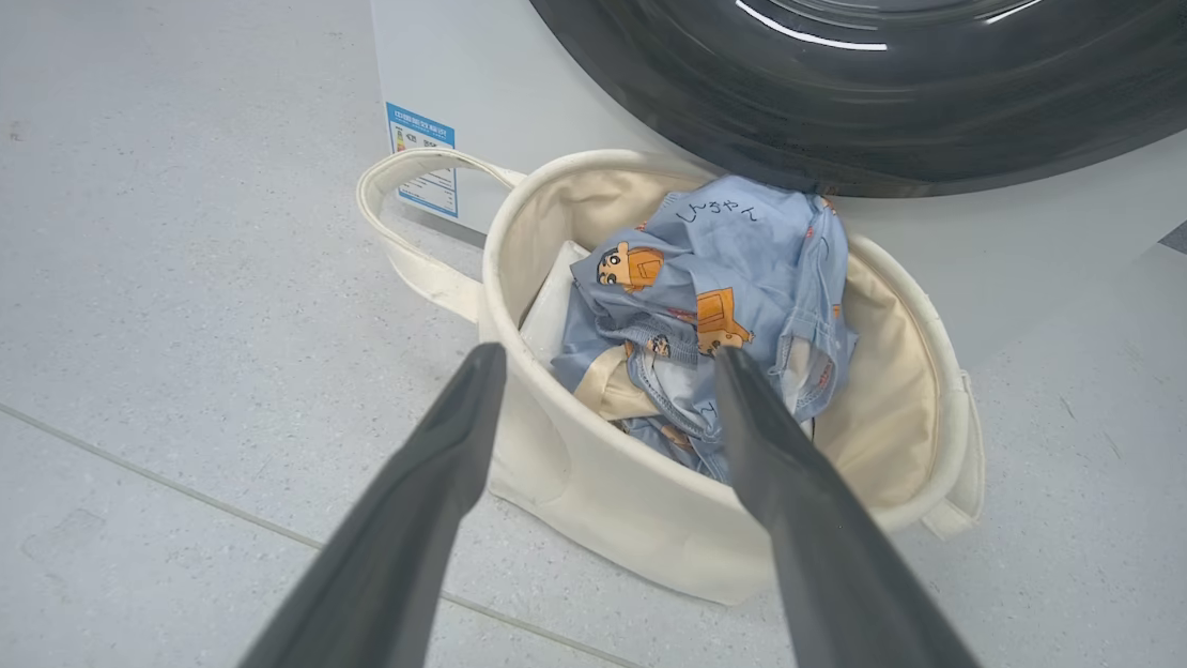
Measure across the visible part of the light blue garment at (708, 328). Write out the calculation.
Actual size: about 17.7 cm
Edges: (635, 384), (842, 227)
Size in pixels = sqrt((842 - 635)^2 + (384 - 227)^2) = 260 px
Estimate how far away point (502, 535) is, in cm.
42.3
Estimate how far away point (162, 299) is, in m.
0.488
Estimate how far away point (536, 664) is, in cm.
37.7
